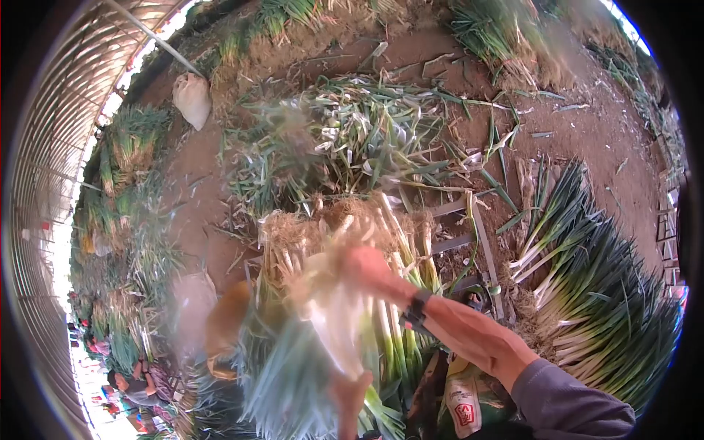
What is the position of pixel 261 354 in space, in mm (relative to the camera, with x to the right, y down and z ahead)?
(-325, 449, 672)

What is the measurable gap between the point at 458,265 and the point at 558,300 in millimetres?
602

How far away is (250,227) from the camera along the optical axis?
4.733 feet

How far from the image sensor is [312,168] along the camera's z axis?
124.2 centimetres

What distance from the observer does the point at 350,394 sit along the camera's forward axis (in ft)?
1.15

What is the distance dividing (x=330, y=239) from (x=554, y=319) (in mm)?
1090

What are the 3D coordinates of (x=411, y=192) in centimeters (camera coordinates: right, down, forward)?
(31.8, -19.3, 116.6)

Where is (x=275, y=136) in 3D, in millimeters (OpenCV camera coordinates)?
(-470, -565, 1245)

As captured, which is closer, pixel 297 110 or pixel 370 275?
pixel 370 275

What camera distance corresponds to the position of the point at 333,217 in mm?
800

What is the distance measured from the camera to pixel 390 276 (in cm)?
38.1

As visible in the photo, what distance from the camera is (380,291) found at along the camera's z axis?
347 mm

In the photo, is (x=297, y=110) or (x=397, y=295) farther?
(x=297, y=110)

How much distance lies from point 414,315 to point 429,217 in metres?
0.61

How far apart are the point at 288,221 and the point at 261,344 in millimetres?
472

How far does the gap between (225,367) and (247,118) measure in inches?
75.88

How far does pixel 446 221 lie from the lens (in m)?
1.12

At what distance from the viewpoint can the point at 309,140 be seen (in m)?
1.17

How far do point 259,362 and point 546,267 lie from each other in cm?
139.5

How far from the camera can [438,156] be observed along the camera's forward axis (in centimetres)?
117.2
